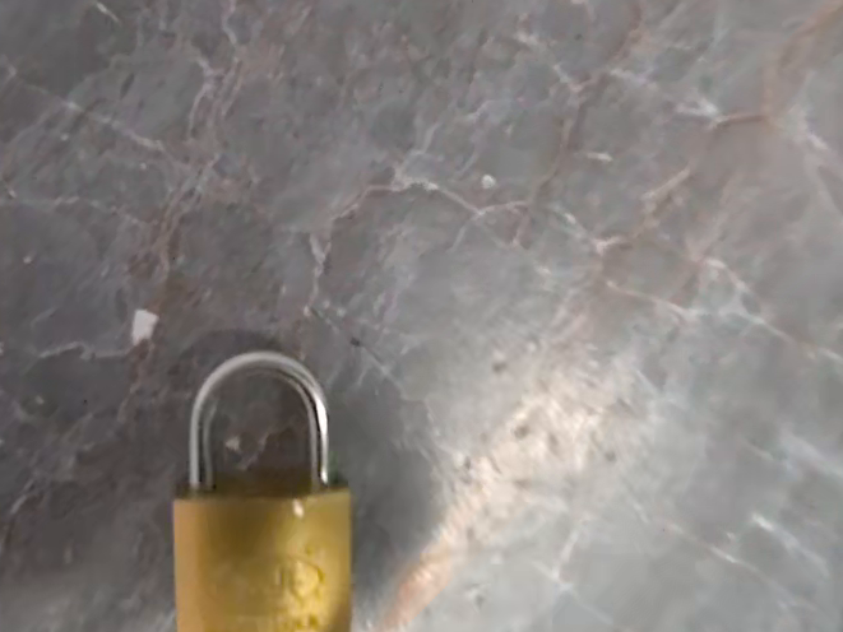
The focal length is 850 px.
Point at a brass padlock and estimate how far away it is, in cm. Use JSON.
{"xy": [264, 529], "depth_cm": 11.6}
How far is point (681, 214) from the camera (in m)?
0.13
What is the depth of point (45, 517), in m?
0.12
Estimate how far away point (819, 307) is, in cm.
13.8
